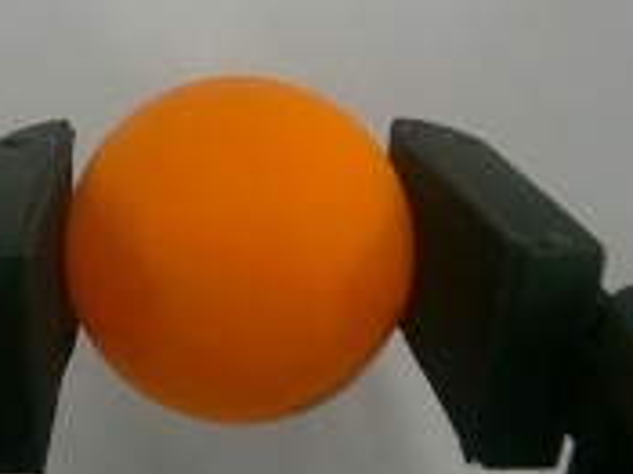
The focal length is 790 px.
depth of the orange ball at (236,251) (inches): 3.4
the surface at (584,182) camera depth (inches): 6.4
the surface at (34,193) camera depth (inches): 3.3
further back: the surface at (197,294) or the surface at (631,168): surface at (631,168)
camera range to the surface at (175,385) (inches): 3.6
lens-to-surface at (309,52) distance (inches): 6.3
the orange ball at (236,251) distance from the surface at (34,193) (inches): 0.9
viewer distance to the surface at (66,52) (inches): 6.1
